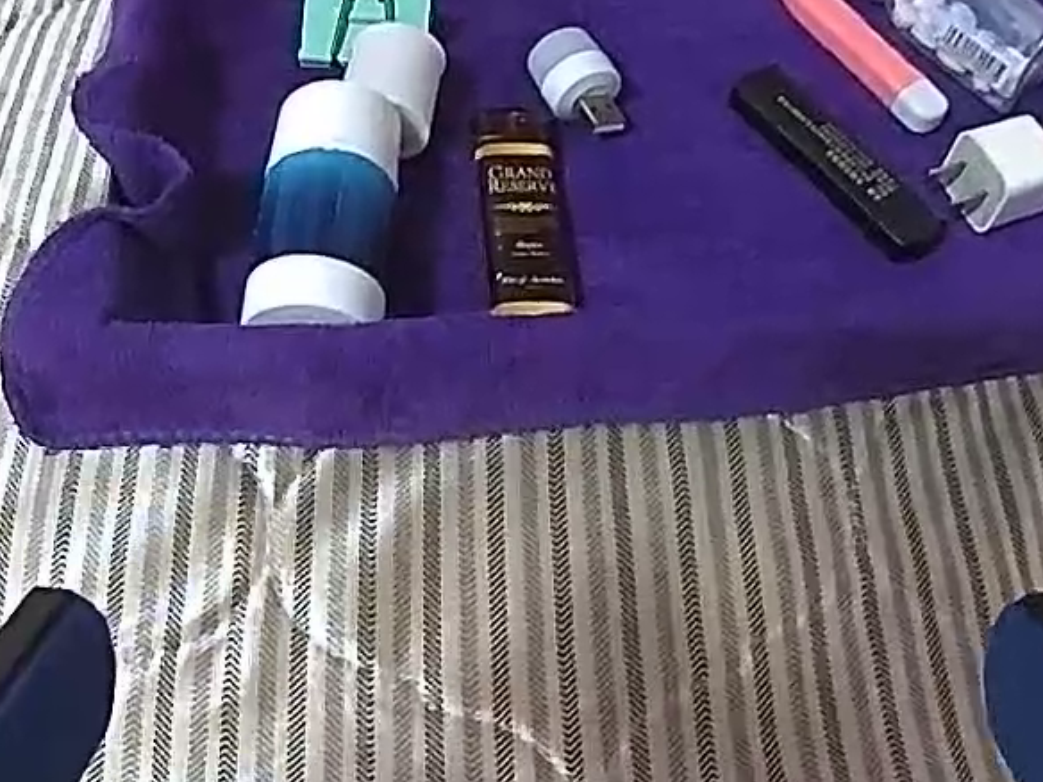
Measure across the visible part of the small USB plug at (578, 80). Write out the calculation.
Real size ≈ 3.4 cm
Opposite edges: (553, 30), (604, 131)
Apparent size = √((604 - 553)² + (131 - 30)²) = 113 px
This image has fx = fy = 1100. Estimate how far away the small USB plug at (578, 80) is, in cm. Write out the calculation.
Distance from the camera = focal length · real size / apparent size = 1100 · 3.4 / 113 = 33.1 cm
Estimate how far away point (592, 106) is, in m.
0.324
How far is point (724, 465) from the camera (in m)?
0.280
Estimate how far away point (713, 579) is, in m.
0.263
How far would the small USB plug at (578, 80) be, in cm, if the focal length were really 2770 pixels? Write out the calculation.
Distance from the camera = focal length · real size / apparent size = 2770 · 3.4 / 113 = 83.3 cm
